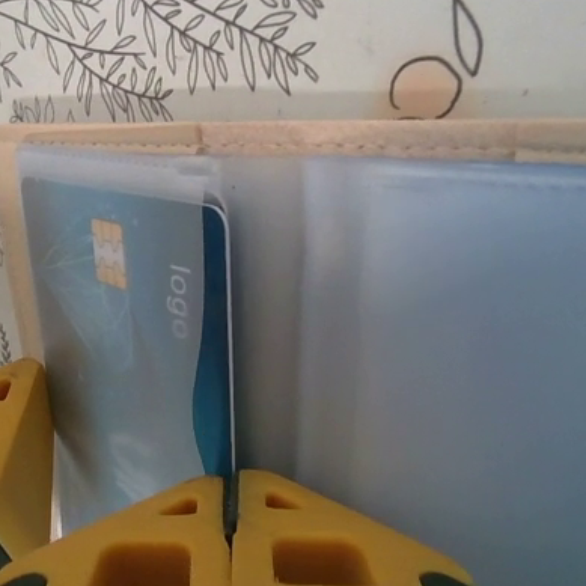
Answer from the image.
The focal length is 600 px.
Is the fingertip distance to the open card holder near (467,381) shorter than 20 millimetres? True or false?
False.
